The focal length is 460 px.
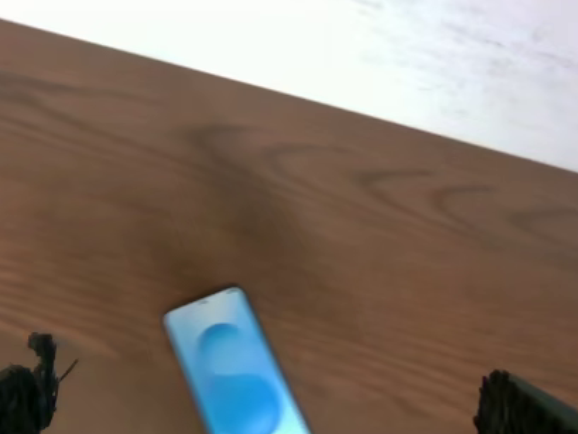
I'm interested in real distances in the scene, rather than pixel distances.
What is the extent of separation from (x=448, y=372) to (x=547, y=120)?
1.119ft

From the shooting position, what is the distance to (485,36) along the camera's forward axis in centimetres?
49.3

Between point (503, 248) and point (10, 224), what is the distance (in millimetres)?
522

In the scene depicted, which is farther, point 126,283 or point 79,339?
point 126,283

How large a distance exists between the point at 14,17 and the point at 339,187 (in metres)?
0.422

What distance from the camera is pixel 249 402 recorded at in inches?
14.68

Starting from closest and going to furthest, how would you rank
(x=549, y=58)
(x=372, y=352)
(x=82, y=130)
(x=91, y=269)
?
(x=91, y=269)
(x=372, y=352)
(x=82, y=130)
(x=549, y=58)

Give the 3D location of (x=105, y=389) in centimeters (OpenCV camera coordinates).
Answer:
(-14.7, 13.8, 35.4)

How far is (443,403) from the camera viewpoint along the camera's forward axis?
16.75 inches

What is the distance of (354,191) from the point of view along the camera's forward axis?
0.527 meters

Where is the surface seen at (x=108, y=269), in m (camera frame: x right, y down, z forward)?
(-0.164, 0.047, 0.405)

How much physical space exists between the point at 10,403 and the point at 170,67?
52.4cm

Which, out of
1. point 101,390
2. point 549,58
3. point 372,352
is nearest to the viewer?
point 101,390

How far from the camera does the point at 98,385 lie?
354 mm

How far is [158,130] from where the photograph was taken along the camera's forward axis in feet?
1.638

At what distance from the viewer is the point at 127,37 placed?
0.527 meters

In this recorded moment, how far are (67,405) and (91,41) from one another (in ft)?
1.339

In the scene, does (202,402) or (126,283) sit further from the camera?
(126,283)

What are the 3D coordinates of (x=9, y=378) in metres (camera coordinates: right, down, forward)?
(-0.053, 0.031, 0.083)

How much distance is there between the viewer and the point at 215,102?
0.541 m

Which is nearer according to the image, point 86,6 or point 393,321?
point 393,321

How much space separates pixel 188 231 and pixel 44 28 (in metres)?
0.311

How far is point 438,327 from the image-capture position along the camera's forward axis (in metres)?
0.466
